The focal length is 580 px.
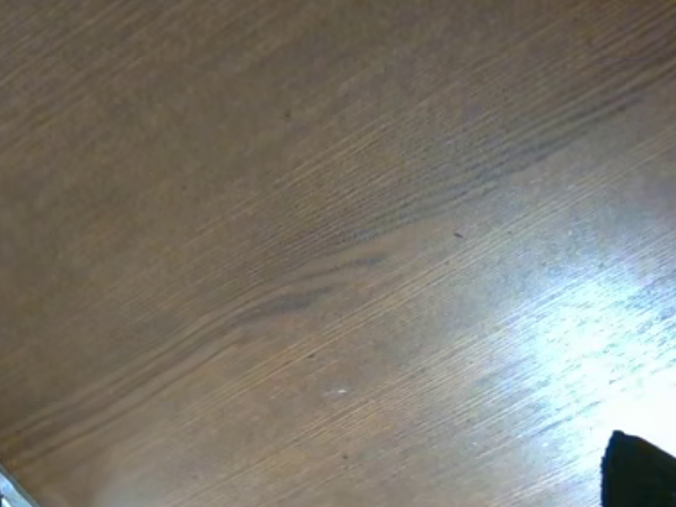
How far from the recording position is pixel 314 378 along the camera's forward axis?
0.358 meters

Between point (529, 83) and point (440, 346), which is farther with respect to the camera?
point (440, 346)

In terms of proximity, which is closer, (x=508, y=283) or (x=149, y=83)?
(x=149, y=83)

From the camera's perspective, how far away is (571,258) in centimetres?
35.9

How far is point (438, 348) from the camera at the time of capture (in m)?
0.362

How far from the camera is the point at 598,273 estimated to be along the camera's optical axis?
0.362 m

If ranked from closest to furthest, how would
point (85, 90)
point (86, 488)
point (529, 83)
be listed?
1. point (85, 90)
2. point (529, 83)
3. point (86, 488)

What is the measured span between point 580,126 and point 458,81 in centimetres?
7.4

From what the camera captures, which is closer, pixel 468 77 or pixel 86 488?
pixel 468 77

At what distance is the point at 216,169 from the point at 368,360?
14.7cm

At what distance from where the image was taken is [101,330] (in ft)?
1.117

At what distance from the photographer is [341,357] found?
357mm

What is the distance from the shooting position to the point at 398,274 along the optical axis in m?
0.350

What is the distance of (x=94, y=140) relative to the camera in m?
0.320

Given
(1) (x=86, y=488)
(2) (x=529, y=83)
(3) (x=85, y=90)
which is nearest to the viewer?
(3) (x=85, y=90)

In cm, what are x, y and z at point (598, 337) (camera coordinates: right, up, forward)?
(15.7, -5.1, 37.0)

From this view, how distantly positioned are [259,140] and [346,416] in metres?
0.177

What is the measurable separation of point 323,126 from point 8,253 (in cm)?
20.1

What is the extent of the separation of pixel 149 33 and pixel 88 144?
0.071m

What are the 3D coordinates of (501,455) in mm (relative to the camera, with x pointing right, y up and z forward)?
(103, -129, 380)

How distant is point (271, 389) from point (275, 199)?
0.386 feet

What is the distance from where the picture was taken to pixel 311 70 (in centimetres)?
32.5

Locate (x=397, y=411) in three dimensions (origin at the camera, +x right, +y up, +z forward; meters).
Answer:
(0.036, -0.099, 0.367)
